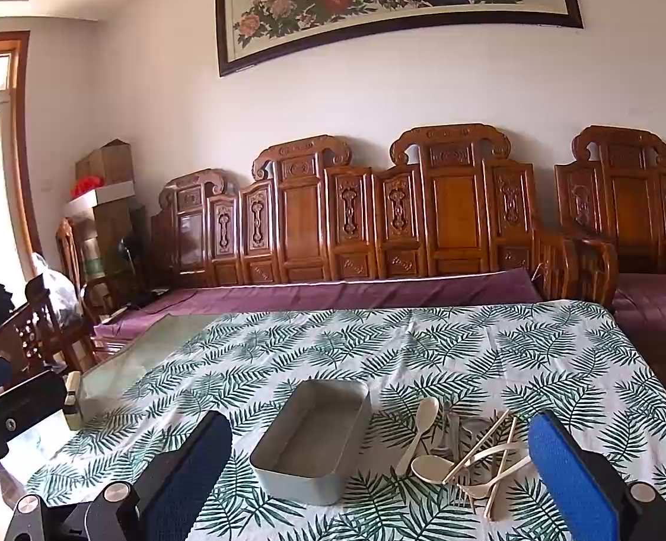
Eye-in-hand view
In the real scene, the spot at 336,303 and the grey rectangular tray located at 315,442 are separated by 86.6 cm, point to point.
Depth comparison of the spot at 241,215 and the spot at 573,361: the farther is the spot at 241,215.
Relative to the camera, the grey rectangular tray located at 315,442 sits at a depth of 50.4 cm.
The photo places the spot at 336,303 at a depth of 135.9 cm.
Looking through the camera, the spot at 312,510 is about 37.7 cm away.
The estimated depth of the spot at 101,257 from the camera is 183.7 cm.
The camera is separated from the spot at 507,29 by 124.2 cm.
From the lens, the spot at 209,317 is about 112.3 cm away.
